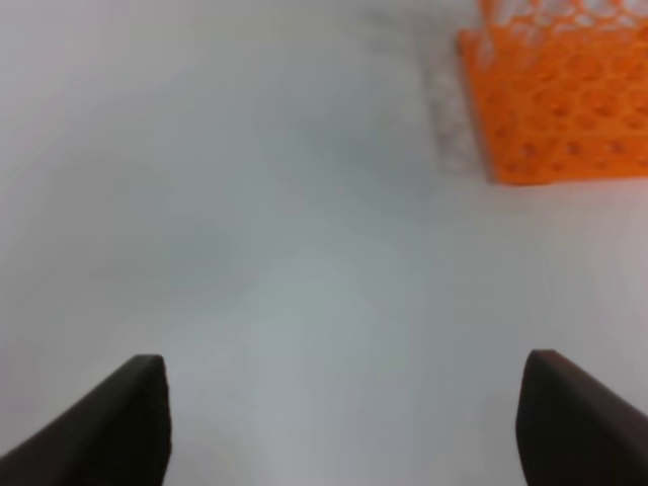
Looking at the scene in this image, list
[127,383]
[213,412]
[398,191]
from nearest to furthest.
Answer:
[127,383]
[213,412]
[398,191]

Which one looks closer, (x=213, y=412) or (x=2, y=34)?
(x=213, y=412)

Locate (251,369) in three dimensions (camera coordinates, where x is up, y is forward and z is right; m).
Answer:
(-0.073, 0.365, -0.046)

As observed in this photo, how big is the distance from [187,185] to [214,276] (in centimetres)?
7.7

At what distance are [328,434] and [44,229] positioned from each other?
0.227m

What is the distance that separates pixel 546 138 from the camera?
1.377 feet

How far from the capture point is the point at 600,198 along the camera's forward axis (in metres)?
0.462

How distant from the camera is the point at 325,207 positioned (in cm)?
43.5

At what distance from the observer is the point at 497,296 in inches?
16.11

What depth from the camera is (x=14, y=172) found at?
427 millimetres

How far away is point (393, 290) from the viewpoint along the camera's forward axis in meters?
0.404

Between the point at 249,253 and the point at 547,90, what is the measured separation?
23.4 cm

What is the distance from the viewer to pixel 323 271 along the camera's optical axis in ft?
1.333

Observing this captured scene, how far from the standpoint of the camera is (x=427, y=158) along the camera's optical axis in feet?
1.538

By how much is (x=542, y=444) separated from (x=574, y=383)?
16 mm

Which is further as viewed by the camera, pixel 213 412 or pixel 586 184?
pixel 586 184

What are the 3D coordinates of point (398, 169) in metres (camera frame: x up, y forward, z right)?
(0.058, 0.460, 0.052)

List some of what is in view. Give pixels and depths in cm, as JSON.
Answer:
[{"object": "rack", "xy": [557, 101], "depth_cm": 42.5}]
